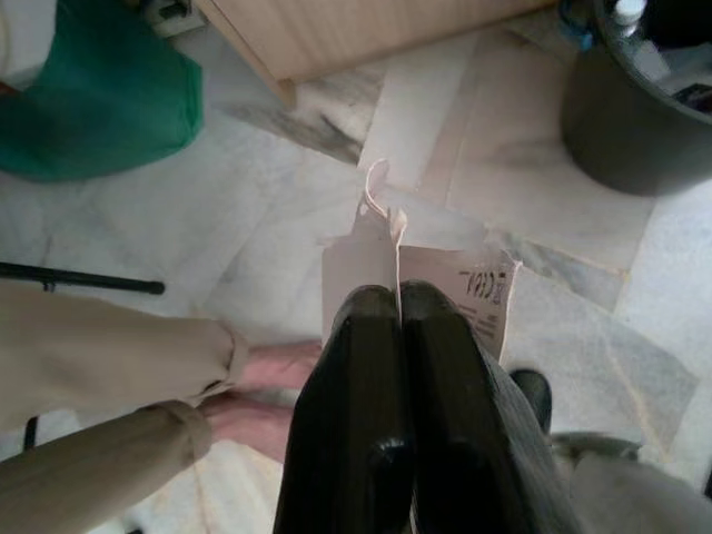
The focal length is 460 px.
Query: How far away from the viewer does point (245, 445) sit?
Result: 0.714 m
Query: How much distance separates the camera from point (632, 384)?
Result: 0.613 m
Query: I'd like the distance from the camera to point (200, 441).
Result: 0.623 m
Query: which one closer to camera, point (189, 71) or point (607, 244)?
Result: point (607, 244)
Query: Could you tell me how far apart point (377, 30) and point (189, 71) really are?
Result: 0.418 m
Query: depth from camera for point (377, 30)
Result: 0.632 m
